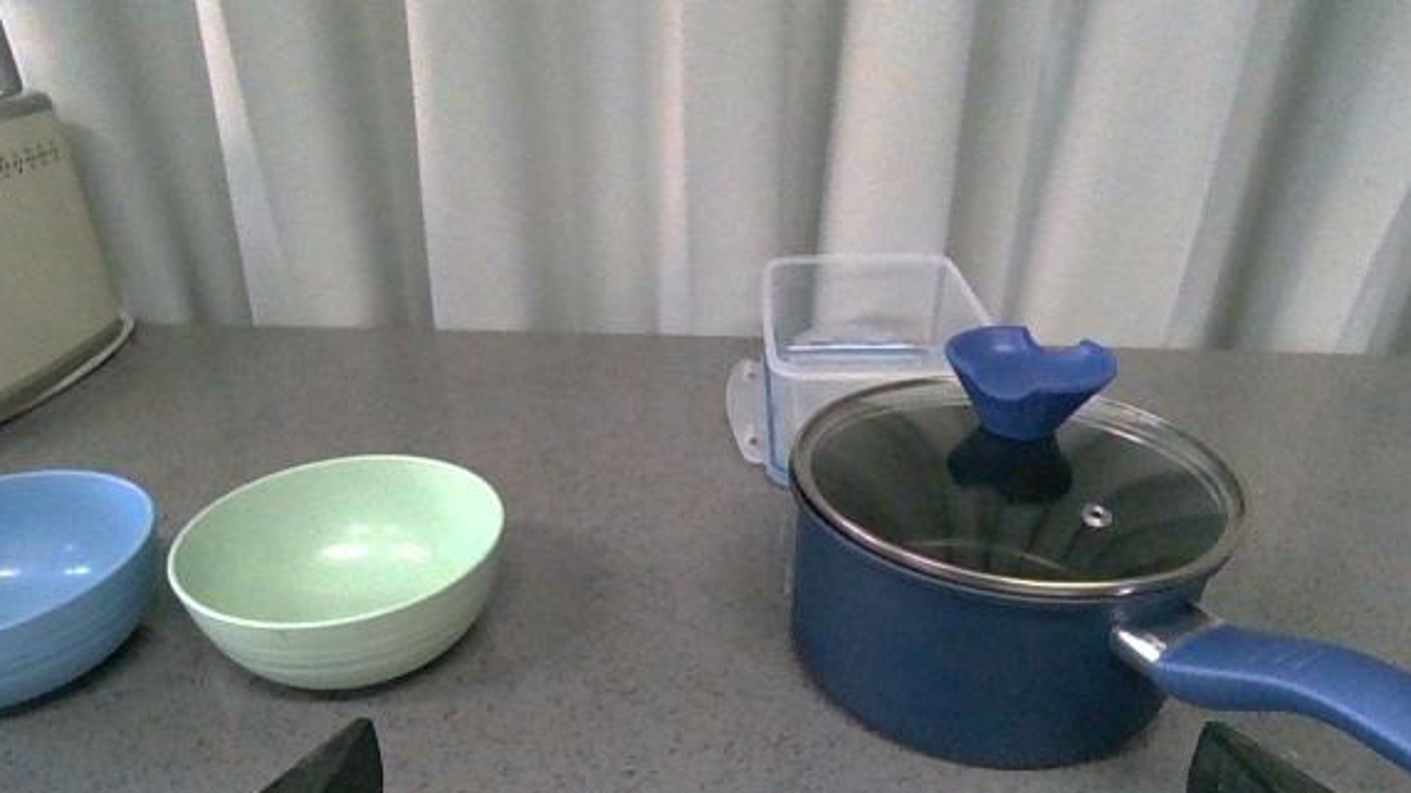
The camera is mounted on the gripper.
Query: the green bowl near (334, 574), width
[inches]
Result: 4.9in
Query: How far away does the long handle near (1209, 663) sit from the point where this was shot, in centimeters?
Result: 29.7cm
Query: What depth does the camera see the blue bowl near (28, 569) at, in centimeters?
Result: 45.6cm
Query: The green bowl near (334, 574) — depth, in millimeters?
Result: 460mm
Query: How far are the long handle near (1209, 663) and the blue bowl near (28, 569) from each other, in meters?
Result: 0.493m
